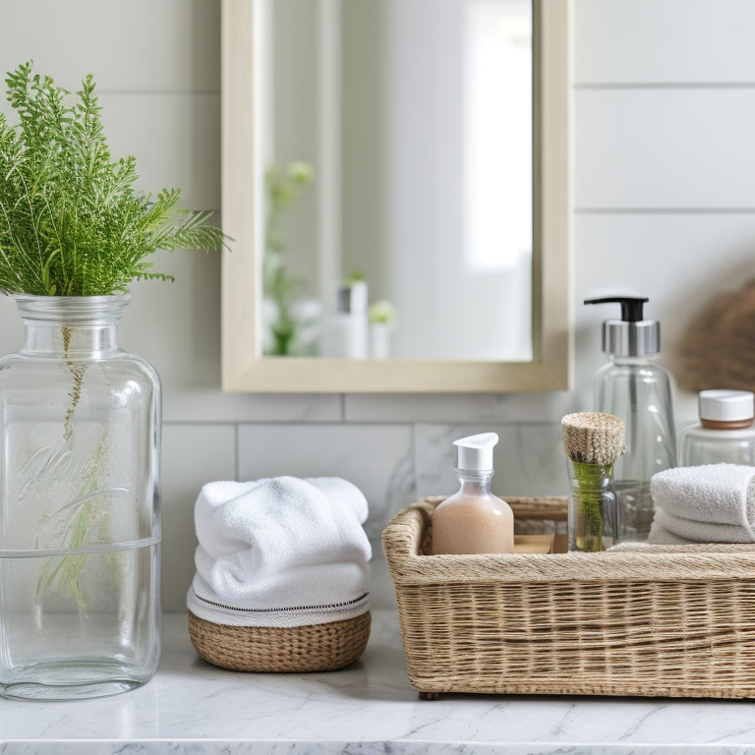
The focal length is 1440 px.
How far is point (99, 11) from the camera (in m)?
1.155
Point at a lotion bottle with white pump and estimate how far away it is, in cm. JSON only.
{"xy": [474, 505], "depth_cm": 99.8}
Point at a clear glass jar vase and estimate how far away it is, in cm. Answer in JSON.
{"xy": [592, 507], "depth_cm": 101.6}
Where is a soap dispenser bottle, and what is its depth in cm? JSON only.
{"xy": [636, 410], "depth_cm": 111.5}
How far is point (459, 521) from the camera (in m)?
0.997
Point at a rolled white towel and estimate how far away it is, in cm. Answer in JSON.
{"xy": [279, 551], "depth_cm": 100.2}
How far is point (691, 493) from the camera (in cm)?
97.1
